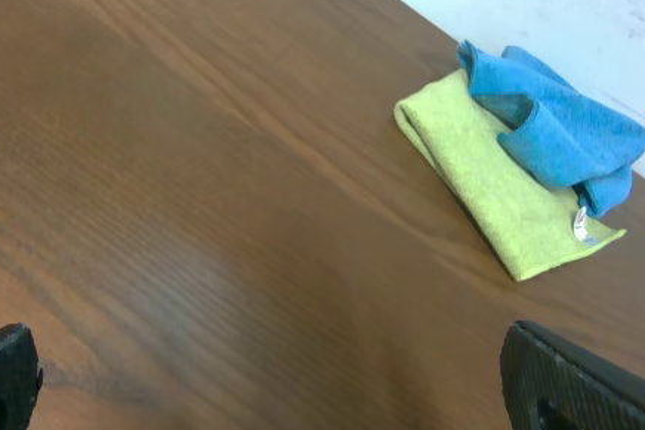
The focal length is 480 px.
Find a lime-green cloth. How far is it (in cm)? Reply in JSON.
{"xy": [524, 213], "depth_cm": 38.4}
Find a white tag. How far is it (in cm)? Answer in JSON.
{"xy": [583, 237], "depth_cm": 41.5}
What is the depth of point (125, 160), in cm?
26.6
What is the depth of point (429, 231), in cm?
34.3
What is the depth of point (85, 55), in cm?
29.8
